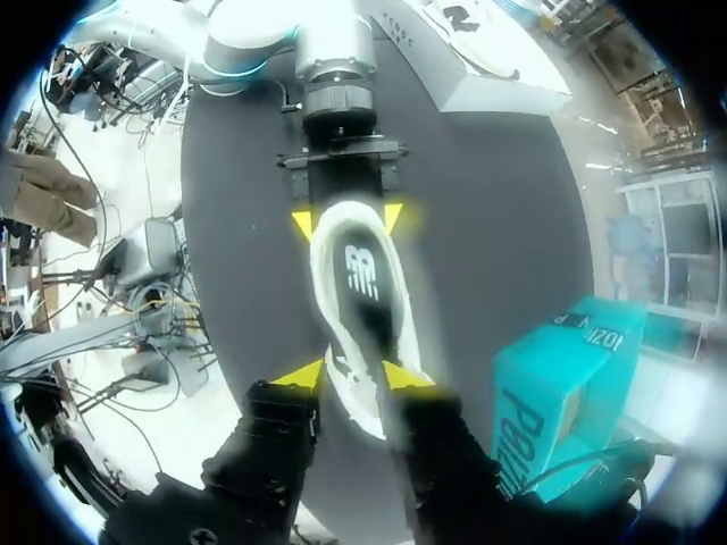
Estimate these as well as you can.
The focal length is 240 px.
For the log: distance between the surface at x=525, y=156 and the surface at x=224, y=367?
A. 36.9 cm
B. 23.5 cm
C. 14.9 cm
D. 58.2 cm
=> D
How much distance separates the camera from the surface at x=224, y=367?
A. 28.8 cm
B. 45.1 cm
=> A
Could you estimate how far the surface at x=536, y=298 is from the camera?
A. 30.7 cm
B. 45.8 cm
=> A
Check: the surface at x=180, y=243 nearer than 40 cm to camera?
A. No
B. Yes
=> A
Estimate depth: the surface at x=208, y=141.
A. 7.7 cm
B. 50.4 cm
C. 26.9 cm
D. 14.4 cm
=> C
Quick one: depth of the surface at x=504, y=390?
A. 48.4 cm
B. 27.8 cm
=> B
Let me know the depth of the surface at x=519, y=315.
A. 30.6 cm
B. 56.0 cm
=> A
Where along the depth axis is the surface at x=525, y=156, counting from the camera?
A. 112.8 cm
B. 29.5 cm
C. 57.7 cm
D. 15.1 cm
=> B
